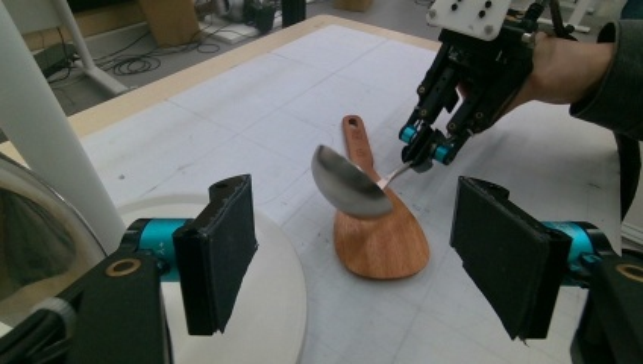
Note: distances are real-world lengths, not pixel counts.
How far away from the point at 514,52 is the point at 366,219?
0.17 meters

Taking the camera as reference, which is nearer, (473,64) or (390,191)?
(473,64)

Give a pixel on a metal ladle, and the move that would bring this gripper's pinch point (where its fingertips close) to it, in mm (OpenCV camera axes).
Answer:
(349, 182), offset (9, -7, 113)

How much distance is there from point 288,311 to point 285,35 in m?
0.58

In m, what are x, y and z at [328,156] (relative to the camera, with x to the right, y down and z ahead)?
(0.004, -0.017, 0.227)

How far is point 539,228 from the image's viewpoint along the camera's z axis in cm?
7.0

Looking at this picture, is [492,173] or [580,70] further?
[492,173]

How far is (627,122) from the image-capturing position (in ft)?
0.98

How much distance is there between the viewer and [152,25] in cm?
200.6

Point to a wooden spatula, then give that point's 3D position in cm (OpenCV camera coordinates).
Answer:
[379,234], at (4.7, 4.3, 27.0)

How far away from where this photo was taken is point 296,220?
28.7cm

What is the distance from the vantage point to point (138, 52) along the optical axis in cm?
201.8

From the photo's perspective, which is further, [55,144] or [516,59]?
[516,59]

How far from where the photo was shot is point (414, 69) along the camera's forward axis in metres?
0.53

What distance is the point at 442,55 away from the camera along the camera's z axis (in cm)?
29.2

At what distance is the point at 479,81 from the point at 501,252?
0.24 m

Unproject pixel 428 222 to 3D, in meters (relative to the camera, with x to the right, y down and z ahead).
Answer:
(0.094, 0.036, 0.292)

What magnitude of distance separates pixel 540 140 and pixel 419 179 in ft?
0.60

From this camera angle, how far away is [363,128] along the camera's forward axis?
38.3 cm
